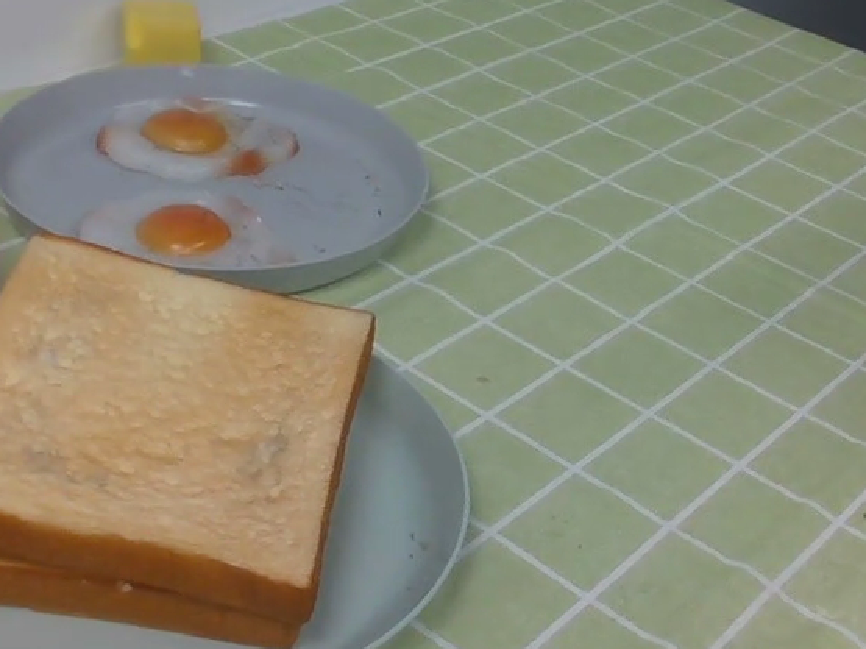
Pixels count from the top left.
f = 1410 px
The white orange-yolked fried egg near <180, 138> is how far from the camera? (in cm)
about 68.4 centimetres

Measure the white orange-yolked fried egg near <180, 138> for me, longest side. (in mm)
about 98 millimetres

